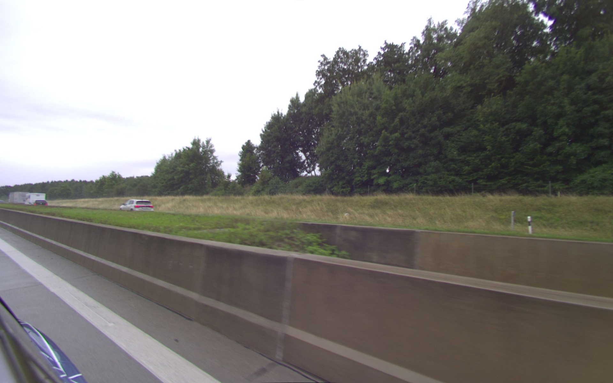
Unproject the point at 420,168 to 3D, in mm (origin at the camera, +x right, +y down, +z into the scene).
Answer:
(14159, -2589, 37892)

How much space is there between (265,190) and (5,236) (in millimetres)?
46886

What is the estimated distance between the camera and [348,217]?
1136 inches

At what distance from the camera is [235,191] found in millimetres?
62522

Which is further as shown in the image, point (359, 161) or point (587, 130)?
point (359, 161)

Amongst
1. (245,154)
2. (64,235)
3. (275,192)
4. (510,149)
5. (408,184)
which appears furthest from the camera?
(245,154)

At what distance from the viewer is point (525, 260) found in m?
4.06

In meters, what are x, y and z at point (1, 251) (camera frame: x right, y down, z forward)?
(-8.53, 1.67, 9.05)

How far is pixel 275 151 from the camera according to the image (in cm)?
6010

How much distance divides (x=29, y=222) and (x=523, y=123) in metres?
39.0

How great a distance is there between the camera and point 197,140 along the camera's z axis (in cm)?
7566

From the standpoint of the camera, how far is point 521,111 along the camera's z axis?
31.4m

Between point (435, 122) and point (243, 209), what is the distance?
991 inches

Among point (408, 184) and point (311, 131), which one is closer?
point (408, 184)

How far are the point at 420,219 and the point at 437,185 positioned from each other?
12633mm

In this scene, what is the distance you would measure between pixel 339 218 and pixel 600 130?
2319 cm

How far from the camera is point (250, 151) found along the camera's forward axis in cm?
7047

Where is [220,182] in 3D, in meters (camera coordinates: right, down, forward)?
(-19.69, -1.83, 77.16)

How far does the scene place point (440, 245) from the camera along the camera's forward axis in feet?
15.8

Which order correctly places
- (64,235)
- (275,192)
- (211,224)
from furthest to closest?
(275,192)
(64,235)
(211,224)

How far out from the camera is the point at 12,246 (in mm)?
9830

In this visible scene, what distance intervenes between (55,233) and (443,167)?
36802mm

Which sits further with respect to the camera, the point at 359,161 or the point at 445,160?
the point at 359,161
